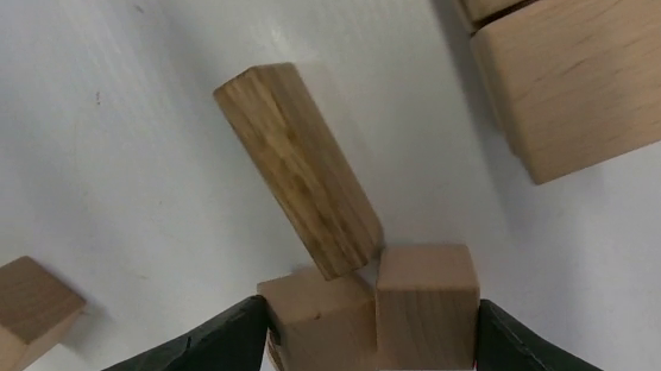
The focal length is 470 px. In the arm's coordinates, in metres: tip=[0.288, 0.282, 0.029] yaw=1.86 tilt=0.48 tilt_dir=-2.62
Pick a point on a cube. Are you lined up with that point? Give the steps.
Cube: pixel (321, 339)
Going straight down, the gripper lands at: (368, 309)
Gap right in the picture ~ -0.013 m
Gap up in the picture ~ -0.006 m
Picture right, in the arm's axes = (cos(yaw), sin(yaw)) = (cos(1.86), sin(1.86)) = (-0.285, 0.958)
Picture up, in the arm's axes = (-sin(yaw), cos(yaw)) = (-0.958, -0.285)
Move = gap right * picture right + gap up * picture up = -0.013 * (-0.285, 0.958) + (-0.006) * (-0.958, -0.285) = (0.009, -0.011) m
New position = tip + move = (0.288, 0.282) + (0.009, -0.011) = (0.297, 0.271) m
Length of the move = sqrt(0.009**2 + (-0.011)**2) = 0.014 m
Lined up (within 0.02 m)? 0.014 < 0.02, so yes
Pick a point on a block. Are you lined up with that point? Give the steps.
Block: pixel (269, 107)
Going straight down, the gripper lands at: (368, 309)
Gap right in the picture ~ -0.022 m
Gap up in the picture ~ 0.063 m
Picture right, in the arm's axes = (cos(yaw), sin(yaw)) = (cos(1.86), sin(1.86)) = (-0.285, 0.958)
Picture up, in the arm's axes = (-sin(yaw), cos(yaw)) = (-0.958, -0.285)
Move = gap right * picture right + gap up * picture up = -0.022 * (-0.285, 0.958) + 0.063 * (-0.958, -0.285) = (-0.054, -0.039) m
New position = tip + move = (0.288, 0.282) + (-0.054, -0.039) = (0.234, 0.243) m
Length of the move = sqrt((-0.054)**2 + (-0.039)**2) = 0.067 m
Lined up (within 0.02 m)? 0.067 >= 0.02, so no
